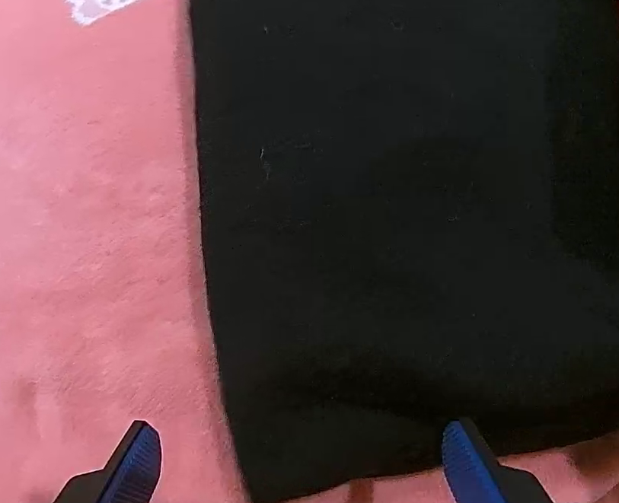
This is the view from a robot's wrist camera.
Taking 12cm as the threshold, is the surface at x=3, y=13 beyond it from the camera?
Yes.
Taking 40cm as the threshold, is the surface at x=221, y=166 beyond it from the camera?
No.
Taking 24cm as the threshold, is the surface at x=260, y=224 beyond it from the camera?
No.
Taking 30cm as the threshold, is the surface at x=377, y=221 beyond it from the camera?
No.
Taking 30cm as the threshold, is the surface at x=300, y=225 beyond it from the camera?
No.
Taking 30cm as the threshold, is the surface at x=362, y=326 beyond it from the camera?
No.
